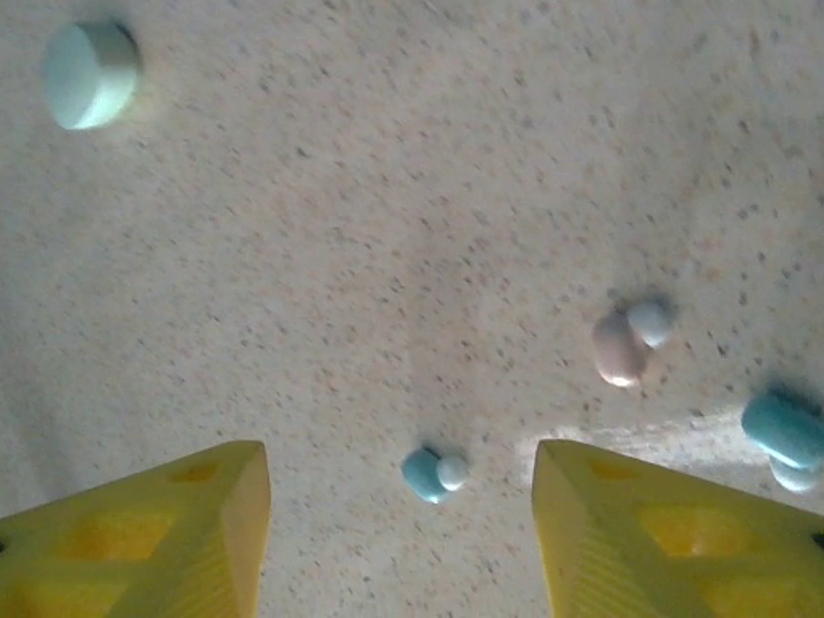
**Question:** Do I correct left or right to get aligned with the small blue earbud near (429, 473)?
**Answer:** Right.

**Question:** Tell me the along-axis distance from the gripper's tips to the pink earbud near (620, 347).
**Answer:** Around 3.4 inches.

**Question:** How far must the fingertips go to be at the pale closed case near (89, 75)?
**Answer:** Around 10.3 inches.

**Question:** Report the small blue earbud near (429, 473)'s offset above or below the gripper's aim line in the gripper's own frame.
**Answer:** Down by 4.8 inches.

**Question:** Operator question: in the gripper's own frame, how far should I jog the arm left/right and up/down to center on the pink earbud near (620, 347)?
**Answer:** Right by 2.6 inches; down by 1.6 inches.

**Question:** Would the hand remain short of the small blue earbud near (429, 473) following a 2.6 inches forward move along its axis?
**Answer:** Yes.

